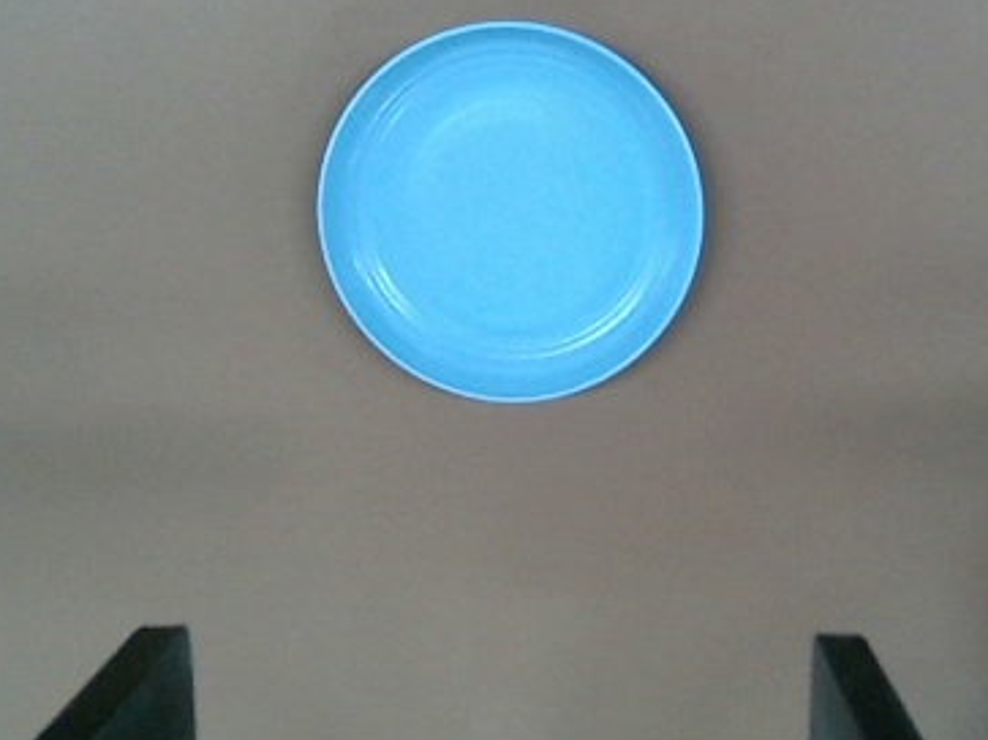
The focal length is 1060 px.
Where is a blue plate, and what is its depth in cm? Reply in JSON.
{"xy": [510, 183], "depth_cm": 56.0}
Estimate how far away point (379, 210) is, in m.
0.562
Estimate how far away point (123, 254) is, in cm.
58.0
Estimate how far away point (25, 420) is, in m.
0.604
